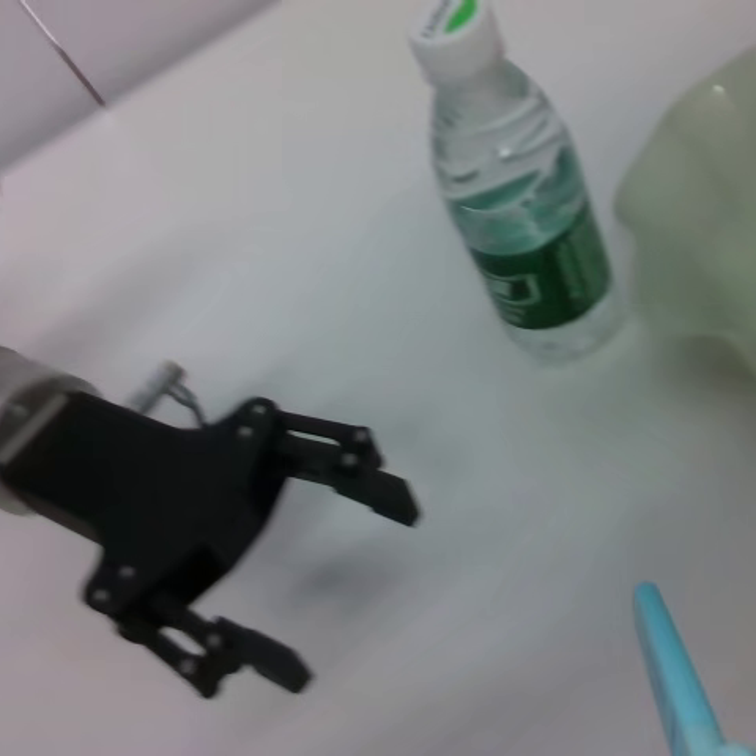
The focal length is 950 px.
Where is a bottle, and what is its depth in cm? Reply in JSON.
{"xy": [522, 219], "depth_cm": 39.2}
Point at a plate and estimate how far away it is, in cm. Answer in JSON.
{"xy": [722, 237], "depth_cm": 46.2}
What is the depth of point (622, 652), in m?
0.38
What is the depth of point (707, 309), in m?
0.43
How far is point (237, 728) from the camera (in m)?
0.41
